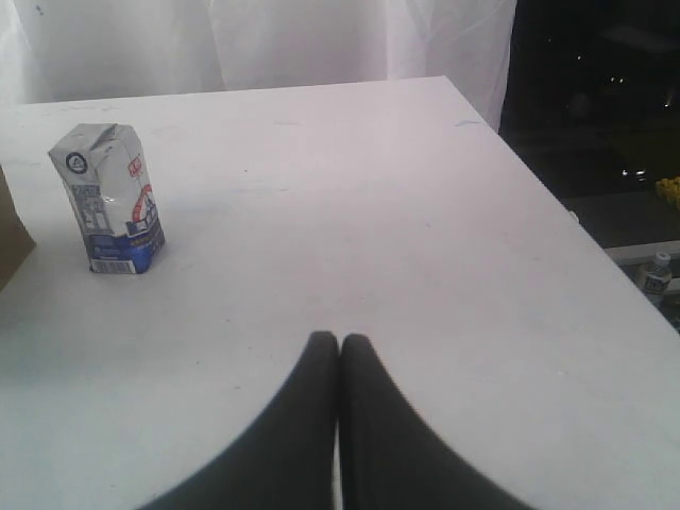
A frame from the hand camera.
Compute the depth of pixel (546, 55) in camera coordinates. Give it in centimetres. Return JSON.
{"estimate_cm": 216.4}
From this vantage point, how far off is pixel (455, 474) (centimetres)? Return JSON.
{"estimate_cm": 6.7}
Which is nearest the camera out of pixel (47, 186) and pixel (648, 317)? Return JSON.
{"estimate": "pixel (648, 317)"}
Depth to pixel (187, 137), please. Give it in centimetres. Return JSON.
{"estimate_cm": 59.9}
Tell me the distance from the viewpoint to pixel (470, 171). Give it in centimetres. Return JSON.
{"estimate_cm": 50.1}
